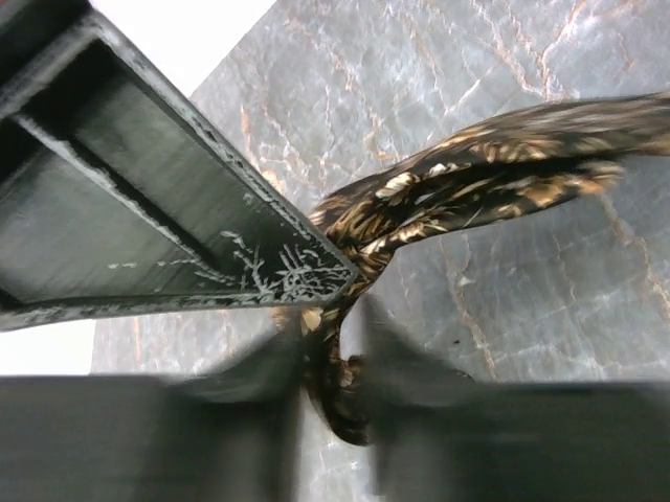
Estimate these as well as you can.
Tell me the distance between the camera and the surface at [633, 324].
Around 14.5cm.
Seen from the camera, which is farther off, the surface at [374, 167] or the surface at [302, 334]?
The surface at [374, 167] is farther.
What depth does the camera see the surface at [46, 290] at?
Around 8.9cm.
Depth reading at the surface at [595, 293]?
Roughly 15.5cm from the viewpoint.
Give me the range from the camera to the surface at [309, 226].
About 10.6cm.
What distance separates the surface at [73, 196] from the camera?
Looks like 8.6cm.
